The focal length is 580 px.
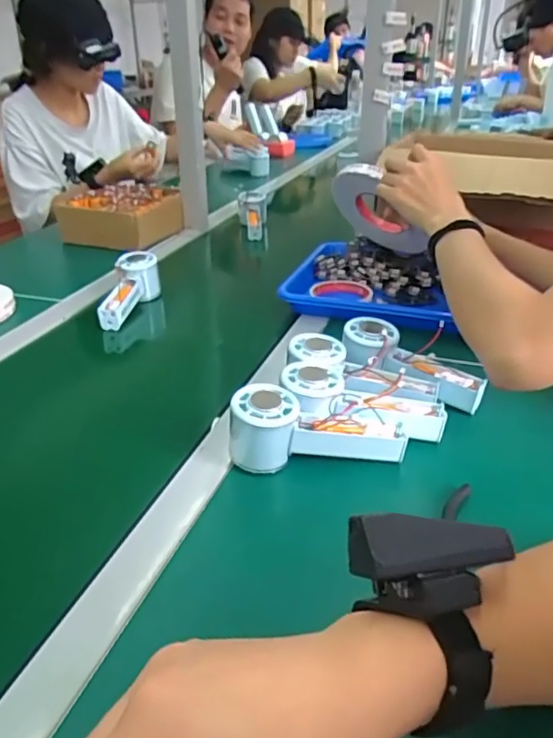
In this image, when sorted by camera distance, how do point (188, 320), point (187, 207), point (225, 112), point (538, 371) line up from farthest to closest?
point (225, 112), point (188, 320), point (187, 207), point (538, 371)

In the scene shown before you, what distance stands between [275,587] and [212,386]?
4.312 feet

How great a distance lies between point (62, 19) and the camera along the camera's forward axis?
1.223 m

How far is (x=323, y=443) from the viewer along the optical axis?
0.500 metres

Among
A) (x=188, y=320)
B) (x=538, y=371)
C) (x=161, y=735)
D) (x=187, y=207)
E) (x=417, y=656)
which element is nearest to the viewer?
(x=161, y=735)

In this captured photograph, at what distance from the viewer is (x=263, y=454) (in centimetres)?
50.4

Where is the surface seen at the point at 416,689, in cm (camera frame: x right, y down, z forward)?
(5.6, 12.9, 23.6)

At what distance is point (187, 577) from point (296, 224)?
63.28 inches

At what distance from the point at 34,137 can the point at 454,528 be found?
1.367m

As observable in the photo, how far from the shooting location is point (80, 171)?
1.406 metres

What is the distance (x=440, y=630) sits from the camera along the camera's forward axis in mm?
249

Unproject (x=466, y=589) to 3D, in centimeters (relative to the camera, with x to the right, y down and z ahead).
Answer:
(8.4, 9.7, 25.8)

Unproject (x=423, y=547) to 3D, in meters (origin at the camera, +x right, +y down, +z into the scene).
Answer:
(0.064, 0.078, 0.256)

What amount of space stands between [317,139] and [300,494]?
184.0 centimetres

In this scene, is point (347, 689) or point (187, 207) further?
point (187, 207)

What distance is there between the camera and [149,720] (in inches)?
8.37

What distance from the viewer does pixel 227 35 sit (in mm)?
1856

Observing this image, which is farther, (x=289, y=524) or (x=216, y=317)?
(x=216, y=317)

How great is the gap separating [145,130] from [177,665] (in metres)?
1.580

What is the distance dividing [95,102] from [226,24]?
68.8cm

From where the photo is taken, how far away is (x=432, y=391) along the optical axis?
56.9cm

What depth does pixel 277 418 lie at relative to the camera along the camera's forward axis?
0.477m
